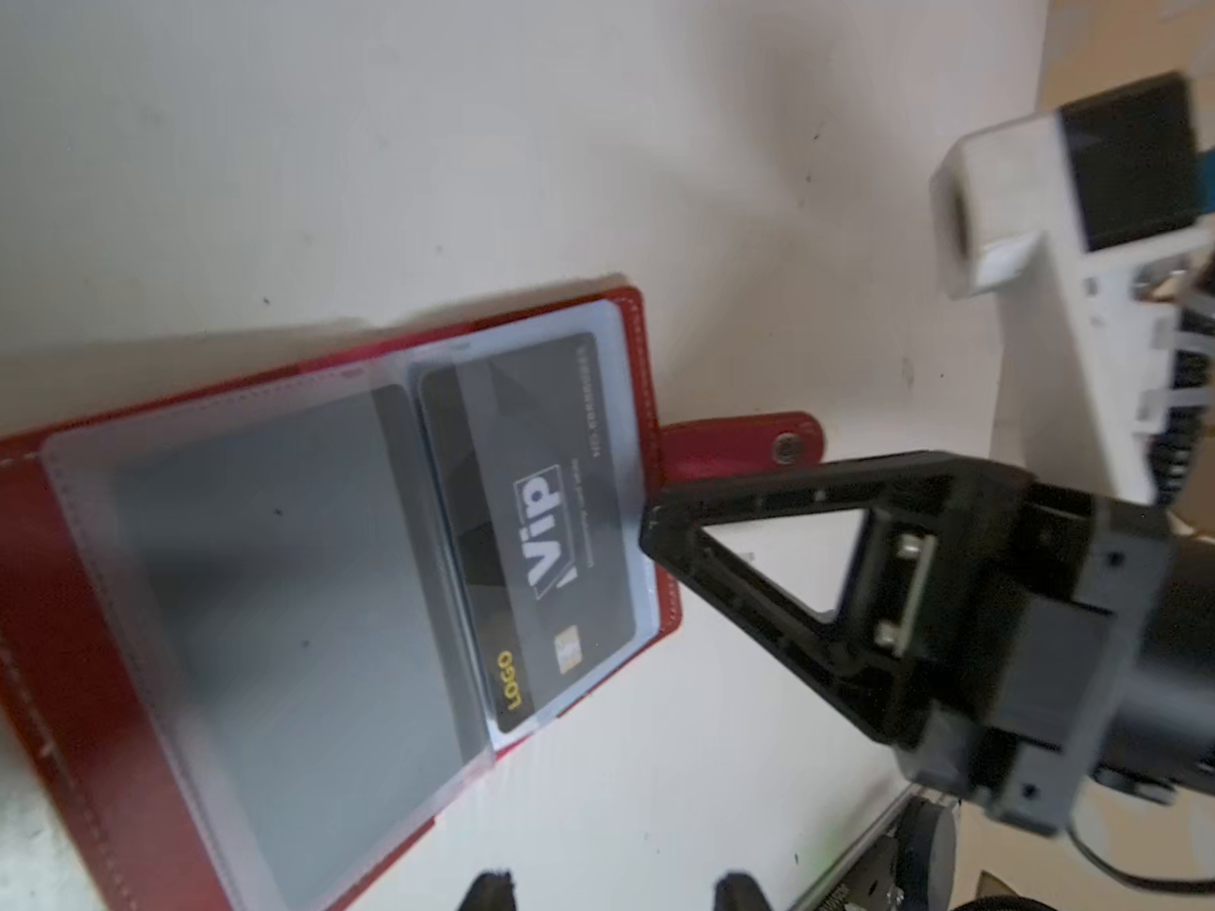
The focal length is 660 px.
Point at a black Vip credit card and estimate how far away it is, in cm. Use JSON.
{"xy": [512, 408], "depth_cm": 16.1}
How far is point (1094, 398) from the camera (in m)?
0.155
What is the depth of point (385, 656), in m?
0.148
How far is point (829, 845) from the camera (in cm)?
37.7
